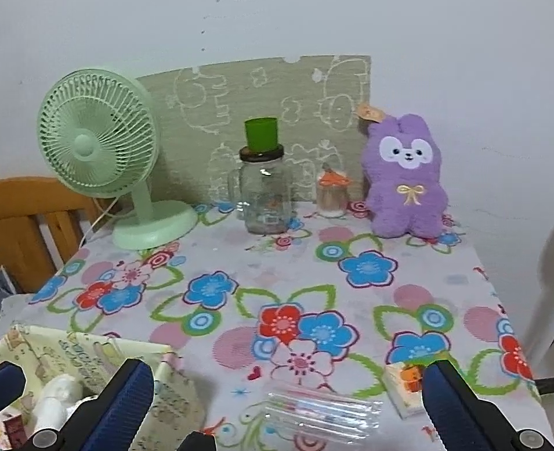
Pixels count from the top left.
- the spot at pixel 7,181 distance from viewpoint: 76.9 centimeters
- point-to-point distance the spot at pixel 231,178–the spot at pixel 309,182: 15.9 centimeters
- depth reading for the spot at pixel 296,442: 26.8 centimeters
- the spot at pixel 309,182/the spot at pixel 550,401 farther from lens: the spot at pixel 550,401
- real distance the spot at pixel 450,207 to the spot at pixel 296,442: 57.9 centimeters
